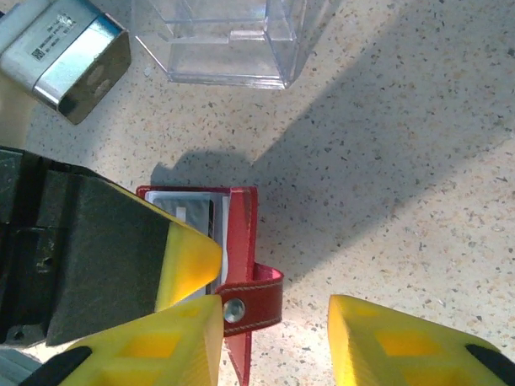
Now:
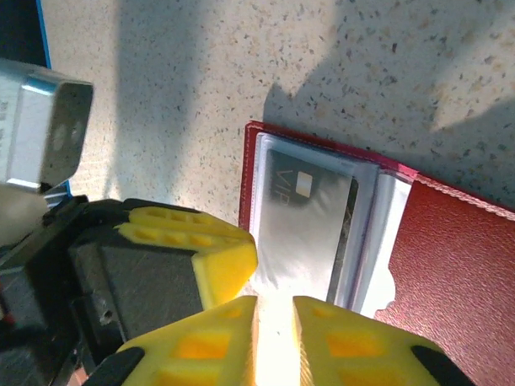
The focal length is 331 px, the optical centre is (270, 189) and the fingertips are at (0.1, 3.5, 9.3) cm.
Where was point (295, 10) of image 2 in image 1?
[178, 107]
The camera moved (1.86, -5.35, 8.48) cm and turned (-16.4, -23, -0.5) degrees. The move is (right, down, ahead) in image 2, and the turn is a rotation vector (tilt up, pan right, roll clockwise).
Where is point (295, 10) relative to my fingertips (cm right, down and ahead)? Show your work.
In image 1: (178, 107)
Lens distortion: small, but there's too little parallax to triangulate reliably
Depth by eye ≈ 15.5 cm
Right of the camera = (x − centre x) × depth ÷ focal length = (295 − 270) × 15.5 ÷ 331 = 1.2 cm
Down from the camera = (y − centre y) × depth ÷ focal length = (10 − 189) × 15.5 ÷ 331 = -8.4 cm
From the fingertips = (right, down, depth) − fingertips = (1.2, -8.4, 15.5) − (0.1, 3.5, 9.3) = (1.1, -11.9, 6.2) cm
Between the fingers? no
